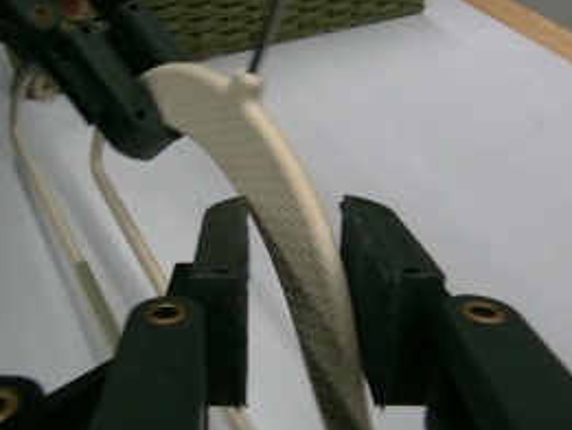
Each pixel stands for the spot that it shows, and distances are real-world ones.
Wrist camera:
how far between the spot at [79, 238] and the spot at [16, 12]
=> 0.160 metres
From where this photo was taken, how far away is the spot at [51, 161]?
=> 0.297 metres
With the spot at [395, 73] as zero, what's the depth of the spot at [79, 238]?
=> -0.137 metres
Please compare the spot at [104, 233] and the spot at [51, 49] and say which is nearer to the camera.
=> the spot at [51, 49]
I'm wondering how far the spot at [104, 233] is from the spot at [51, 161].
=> 0.076 metres
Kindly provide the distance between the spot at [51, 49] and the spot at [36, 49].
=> 0.004 metres
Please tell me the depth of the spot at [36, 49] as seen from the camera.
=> 0.130 metres
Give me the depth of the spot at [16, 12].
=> 0.120 metres
